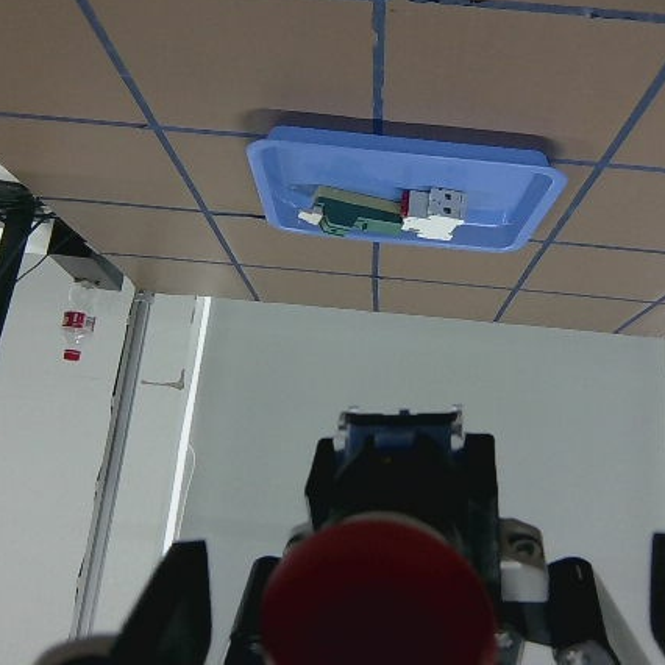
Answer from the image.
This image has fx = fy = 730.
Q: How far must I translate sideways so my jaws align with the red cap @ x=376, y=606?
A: Left 0.011m
